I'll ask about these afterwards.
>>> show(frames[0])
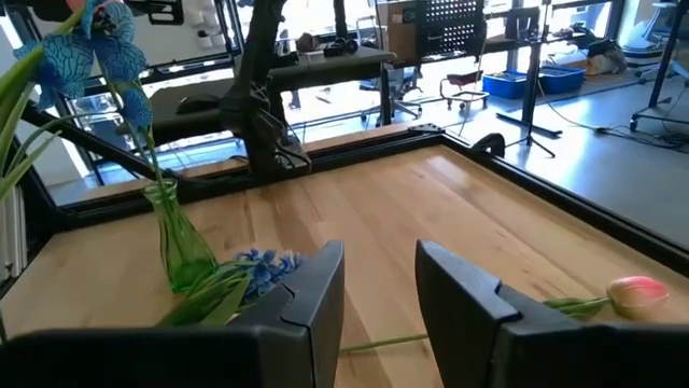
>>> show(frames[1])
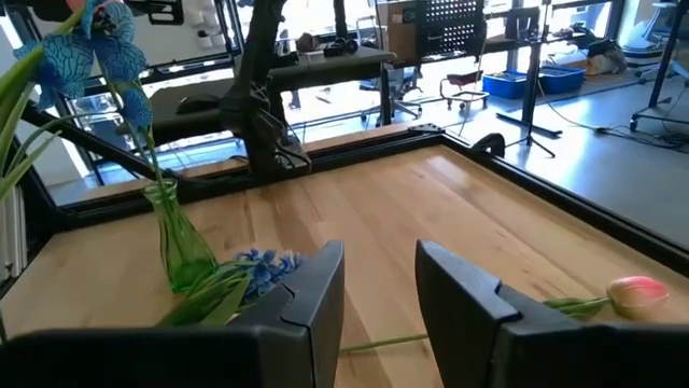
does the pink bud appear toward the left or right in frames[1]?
Right.
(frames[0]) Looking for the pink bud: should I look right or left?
Right.
